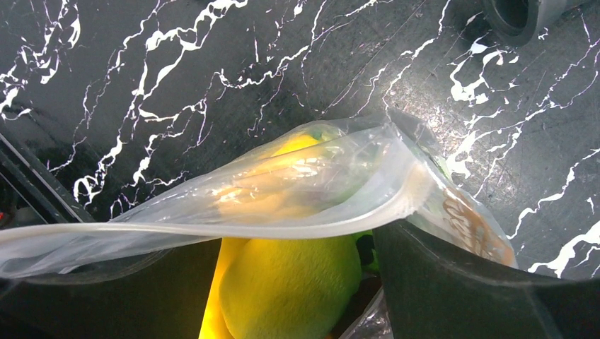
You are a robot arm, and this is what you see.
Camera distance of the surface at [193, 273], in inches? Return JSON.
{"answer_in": 4.3}
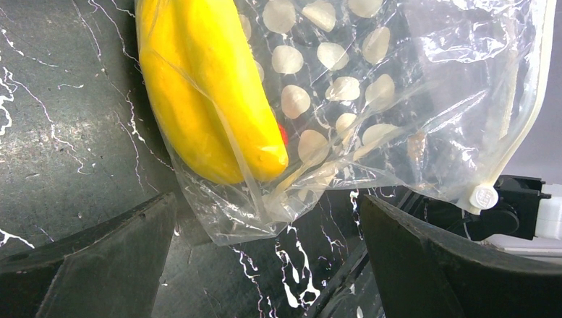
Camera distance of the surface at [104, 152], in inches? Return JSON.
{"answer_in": 7.1}
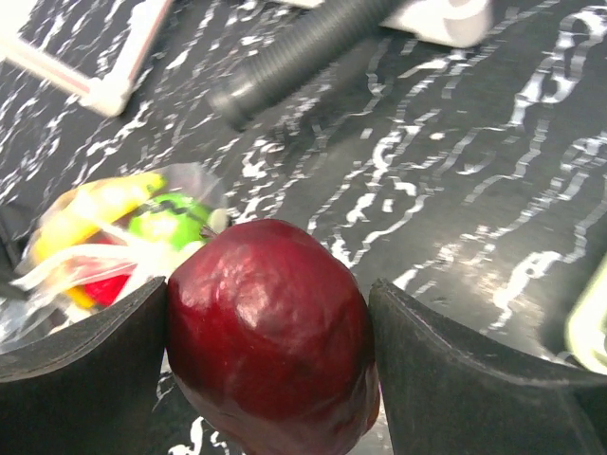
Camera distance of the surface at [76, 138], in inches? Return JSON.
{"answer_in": 21.4}
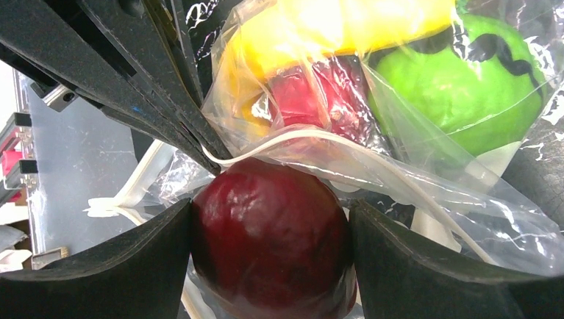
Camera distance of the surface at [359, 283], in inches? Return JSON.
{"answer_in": 5.2}
